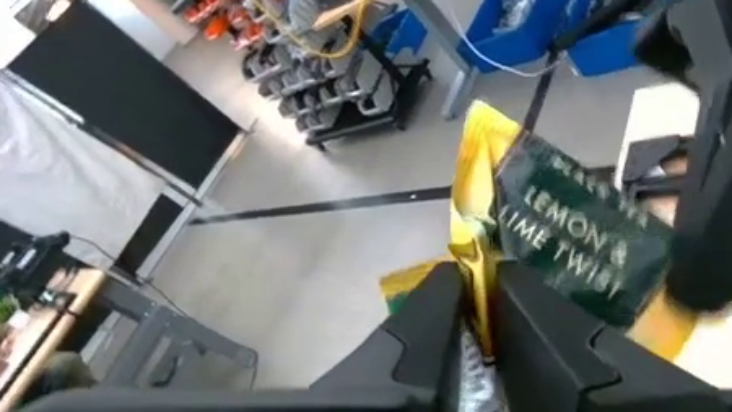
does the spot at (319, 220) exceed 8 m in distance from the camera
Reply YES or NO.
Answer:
NO.
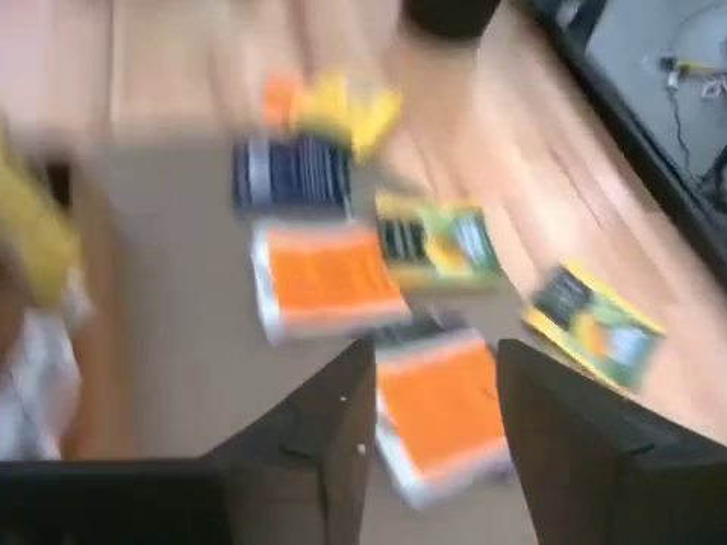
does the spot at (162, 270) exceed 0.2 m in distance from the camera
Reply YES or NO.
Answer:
YES.
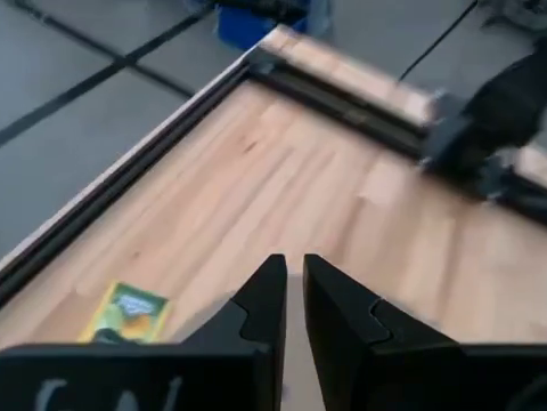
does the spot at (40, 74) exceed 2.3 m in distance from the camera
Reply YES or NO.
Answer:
NO.
